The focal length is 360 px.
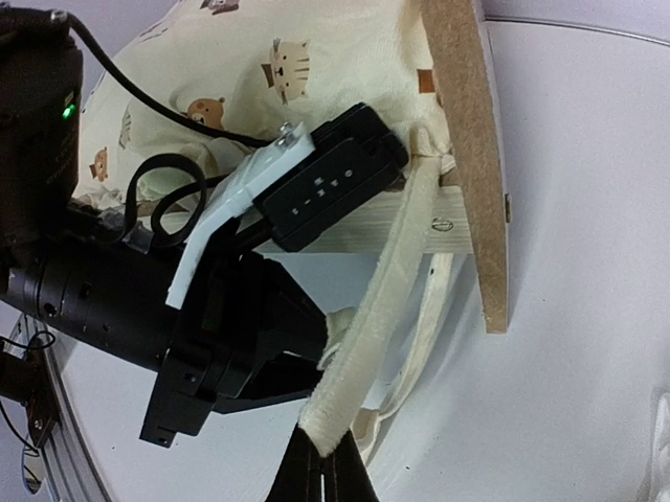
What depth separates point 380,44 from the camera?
0.409 feet

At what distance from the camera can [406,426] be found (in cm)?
19.5

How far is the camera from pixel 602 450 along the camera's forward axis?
0.443 feet

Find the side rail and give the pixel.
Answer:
(454, 232)

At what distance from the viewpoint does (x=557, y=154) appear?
9.47 inches

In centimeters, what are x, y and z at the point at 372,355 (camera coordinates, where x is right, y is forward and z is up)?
(0.9, 7.4, -2.2)

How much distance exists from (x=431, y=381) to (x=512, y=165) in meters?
0.177

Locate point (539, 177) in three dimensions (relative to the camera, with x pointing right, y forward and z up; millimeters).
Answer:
(162, 239, 57)

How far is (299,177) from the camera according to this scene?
0.106m

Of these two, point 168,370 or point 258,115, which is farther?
point 258,115

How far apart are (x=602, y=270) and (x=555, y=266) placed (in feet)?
0.109

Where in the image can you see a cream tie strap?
(387, 303)

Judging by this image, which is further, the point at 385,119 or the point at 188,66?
the point at 188,66

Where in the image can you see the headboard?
(466, 126)

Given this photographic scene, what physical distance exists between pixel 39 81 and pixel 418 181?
0.384ft

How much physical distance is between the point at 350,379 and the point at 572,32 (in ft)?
1.520

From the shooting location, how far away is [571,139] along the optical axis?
0.241 m

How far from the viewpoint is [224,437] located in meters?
0.242

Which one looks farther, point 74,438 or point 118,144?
point 74,438

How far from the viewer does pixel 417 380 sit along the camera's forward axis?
0.207 metres
